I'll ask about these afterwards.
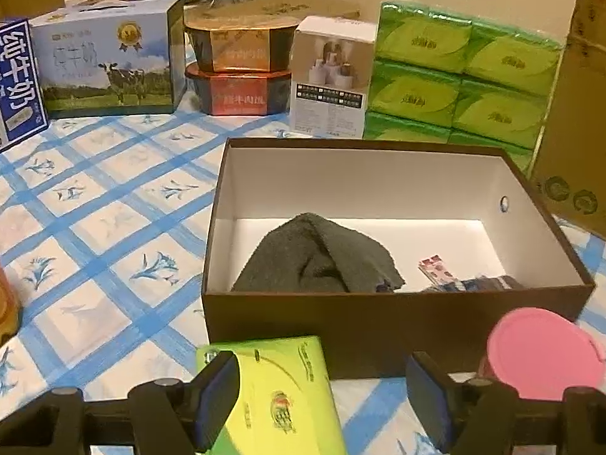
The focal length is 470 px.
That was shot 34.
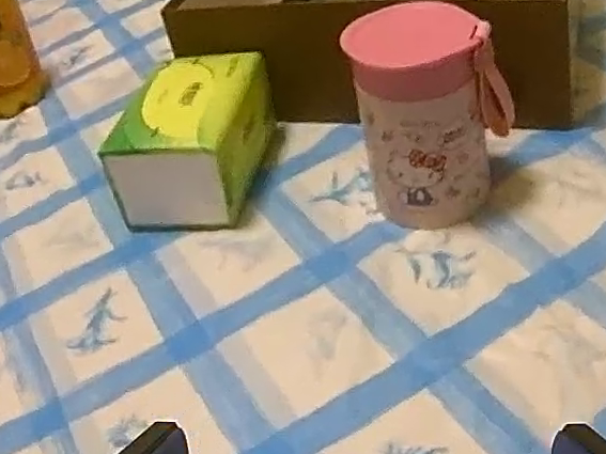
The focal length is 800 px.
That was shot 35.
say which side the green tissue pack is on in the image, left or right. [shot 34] Right.
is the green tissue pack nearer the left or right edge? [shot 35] Left.
